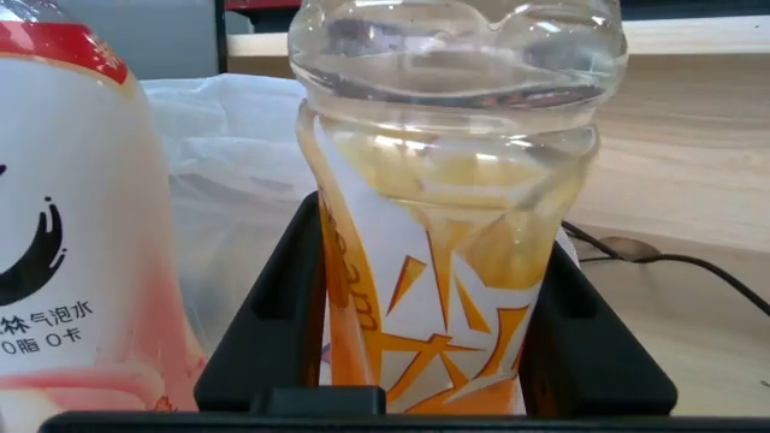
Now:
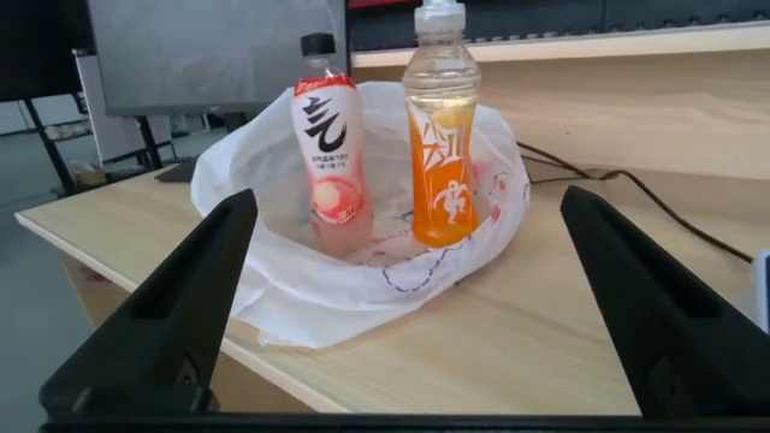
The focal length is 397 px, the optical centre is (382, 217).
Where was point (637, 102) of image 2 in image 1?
[686, 141]
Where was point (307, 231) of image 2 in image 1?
out of view
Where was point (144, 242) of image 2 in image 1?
out of view
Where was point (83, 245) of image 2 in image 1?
out of view
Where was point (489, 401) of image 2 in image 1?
out of view
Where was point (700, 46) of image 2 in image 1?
out of view
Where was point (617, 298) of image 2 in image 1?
on the gripper
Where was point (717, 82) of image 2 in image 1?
out of view
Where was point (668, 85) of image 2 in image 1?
[742, 117]
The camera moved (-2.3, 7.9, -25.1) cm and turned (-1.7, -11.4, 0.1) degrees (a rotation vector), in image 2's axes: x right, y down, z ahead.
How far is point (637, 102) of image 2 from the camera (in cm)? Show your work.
In image 1: (686, 141)
Lens distortion: small
Corrected for the turn = (686, 141) rotated by (1.7, 11.4, -0.1) degrees = (839, 111)
Parallax in x = 839 − 637 = 202 px
Pixels from centre = 839 − 382 = 457 px
Depth = (focal length × move right − pixels from centre × move ahead) / parallax = (397 × (-2.3) − 457 × (-25.1)) / 202 = (-913.1 − (-11470.7)) / 202 = 10557.6 / 202 = 52.3 cm
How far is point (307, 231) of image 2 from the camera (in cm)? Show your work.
In image 1: out of view, so can't triangulate
Depth by eye ≈ 45.8 cm
